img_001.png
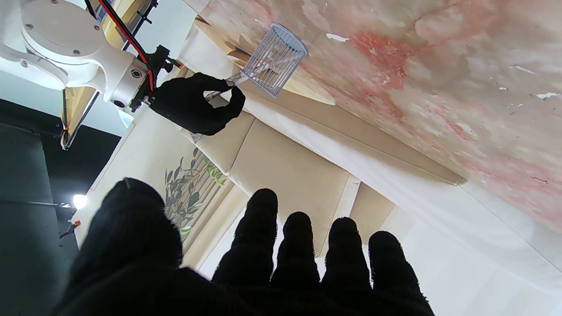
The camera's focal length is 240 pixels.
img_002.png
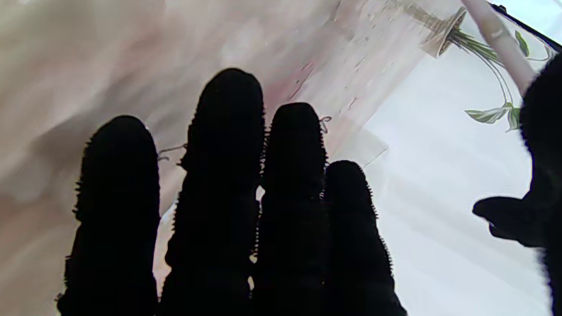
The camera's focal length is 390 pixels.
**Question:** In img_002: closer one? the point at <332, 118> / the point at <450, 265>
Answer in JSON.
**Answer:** {"value": "point at <332, 118>"}

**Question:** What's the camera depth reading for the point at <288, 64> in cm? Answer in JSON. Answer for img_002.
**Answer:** {"value_cm": 20.9}

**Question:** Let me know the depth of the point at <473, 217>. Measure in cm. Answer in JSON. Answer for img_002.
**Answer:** {"value_cm": 67.3}

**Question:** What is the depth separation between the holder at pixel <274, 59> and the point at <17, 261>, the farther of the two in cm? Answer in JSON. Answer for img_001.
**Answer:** {"value_cm": 201.4}

